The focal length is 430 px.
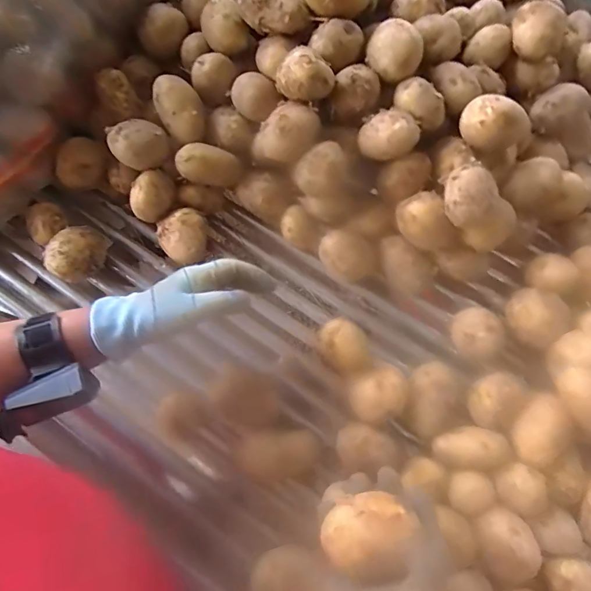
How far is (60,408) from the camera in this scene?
36.6 centimetres

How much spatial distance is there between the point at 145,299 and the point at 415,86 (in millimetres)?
377

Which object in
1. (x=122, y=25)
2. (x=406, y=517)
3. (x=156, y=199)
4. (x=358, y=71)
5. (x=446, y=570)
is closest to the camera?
(x=406, y=517)

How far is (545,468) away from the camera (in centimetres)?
45.2

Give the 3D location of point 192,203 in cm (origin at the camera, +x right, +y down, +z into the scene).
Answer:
(-13.3, -11.9, 55.0)

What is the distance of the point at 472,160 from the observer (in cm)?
47.6

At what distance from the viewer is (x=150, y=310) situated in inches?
15.47

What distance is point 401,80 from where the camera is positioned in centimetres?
49.0

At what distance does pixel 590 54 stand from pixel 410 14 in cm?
27.2

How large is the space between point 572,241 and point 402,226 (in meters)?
0.25

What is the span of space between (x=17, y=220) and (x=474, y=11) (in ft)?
2.24

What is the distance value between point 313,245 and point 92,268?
0.28m

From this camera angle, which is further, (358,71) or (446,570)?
(358,71)

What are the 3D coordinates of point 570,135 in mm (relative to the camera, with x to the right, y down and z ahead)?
(370, -215, 572)

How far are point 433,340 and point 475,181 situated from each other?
0.697 feet

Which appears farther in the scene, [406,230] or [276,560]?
[406,230]

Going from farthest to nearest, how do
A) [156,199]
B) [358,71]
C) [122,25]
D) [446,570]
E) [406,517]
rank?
[122,25]
[156,199]
[358,71]
[446,570]
[406,517]

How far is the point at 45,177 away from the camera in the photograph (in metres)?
0.55

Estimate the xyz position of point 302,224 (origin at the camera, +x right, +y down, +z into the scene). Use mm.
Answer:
(9, -92, 549)

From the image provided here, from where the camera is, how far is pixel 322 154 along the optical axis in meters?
0.47

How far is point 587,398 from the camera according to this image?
446 mm

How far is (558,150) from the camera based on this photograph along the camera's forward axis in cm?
57.2
